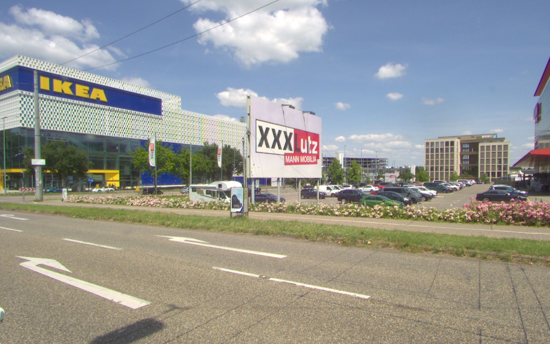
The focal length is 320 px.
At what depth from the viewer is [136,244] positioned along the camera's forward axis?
837cm

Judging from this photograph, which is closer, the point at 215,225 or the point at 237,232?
the point at 237,232

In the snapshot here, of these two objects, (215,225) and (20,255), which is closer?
(20,255)

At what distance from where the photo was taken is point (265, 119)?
59.3 ft

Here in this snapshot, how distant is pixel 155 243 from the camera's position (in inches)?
329

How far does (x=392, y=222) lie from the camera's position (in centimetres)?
1129

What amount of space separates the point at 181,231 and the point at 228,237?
2183mm

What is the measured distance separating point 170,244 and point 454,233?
7785 mm

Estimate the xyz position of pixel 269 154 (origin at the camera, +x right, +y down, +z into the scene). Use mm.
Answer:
(-294, -974, 18390)

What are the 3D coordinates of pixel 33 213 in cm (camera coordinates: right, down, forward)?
(-1327, 217, 1816)

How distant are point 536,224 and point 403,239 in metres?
5.76

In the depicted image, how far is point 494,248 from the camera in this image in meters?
6.62

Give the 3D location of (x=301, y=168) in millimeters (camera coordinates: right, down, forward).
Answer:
(1803, -245, 21233)

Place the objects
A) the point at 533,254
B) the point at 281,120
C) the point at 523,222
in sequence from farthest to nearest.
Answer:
1. the point at 281,120
2. the point at 523,222
3. the point at 533,254

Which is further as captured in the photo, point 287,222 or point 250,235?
point 287,222

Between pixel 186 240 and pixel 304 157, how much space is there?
13.6 metres

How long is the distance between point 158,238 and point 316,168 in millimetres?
15051

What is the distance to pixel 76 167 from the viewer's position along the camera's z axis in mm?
74406

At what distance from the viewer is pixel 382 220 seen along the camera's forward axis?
12.0 metres

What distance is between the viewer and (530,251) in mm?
6270

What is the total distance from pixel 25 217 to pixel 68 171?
230 feet

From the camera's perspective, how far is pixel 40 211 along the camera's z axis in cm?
1895

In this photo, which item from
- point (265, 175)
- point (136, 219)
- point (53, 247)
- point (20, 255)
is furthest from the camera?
point (265, 175)
